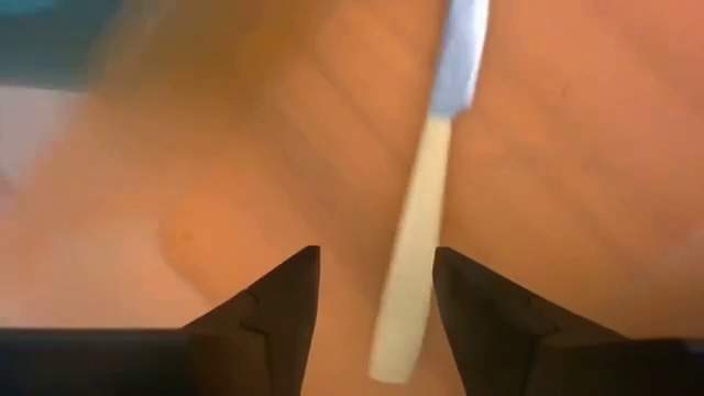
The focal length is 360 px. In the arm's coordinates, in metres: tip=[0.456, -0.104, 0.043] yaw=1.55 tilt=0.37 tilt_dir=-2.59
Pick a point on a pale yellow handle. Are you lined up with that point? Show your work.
Pale yellow handle: at (415, 264)
Spot straight below the gripper: (395, 239)
Error right in the picture ≈ 0.008 m
Error up in the picture ≈ -0.010 m
Picture right, in the arm's axes = (cos(yaw), sin(yaw)) = (cos(1.55), sin(1.55)) = (0.021, 1.000)
Picture up, in the arm's axes = (-sin(yaw), cos(yaw)) = (-1.000, 0.021)
Move = error right × picture right + error up × picture up = 0.008 × (0.021, 1.000) + (-0.010) × (-1.000, 0.021) = (0.010, 0.008) m
Goal = tip + move = (0.456, -0.104) + (0.010, 0.008) = (0.466, -0.096) m
Distance to move = √(0.010² + 0.008²) = 0.013 m
Lined up (within 0.02 m)? 0.013 < 0.02, so yes
